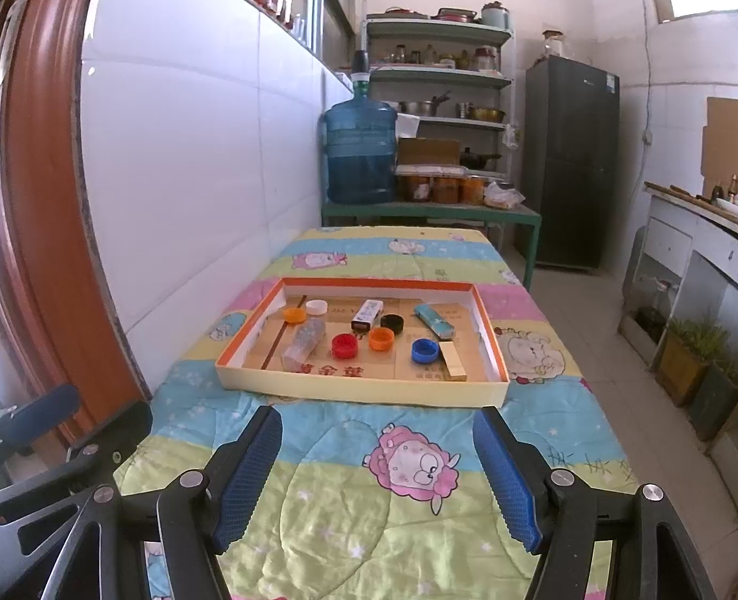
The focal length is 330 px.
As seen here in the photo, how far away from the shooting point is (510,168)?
2037mm

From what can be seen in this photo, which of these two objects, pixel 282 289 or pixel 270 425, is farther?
pixel 282 289

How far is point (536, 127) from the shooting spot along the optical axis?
176.1cm

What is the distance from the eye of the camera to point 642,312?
119.8cm

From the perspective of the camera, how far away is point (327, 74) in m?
1.09

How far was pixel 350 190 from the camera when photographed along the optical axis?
118.0cm

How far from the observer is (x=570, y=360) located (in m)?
0.36

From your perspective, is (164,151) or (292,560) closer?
(292,560)

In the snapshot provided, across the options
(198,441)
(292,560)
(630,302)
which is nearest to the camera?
(292,560)

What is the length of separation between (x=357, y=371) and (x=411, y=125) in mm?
1372

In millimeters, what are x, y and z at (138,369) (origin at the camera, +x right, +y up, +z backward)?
(-265, -74, -307)

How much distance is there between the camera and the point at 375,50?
77.59 inches

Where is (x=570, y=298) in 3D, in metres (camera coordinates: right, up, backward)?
(1.174, 0.028, -1.684)

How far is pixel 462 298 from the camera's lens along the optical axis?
1.604 ft

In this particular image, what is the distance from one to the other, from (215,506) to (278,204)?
0.76 m

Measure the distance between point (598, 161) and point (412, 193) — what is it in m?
1.53

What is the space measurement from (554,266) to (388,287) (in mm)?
2063
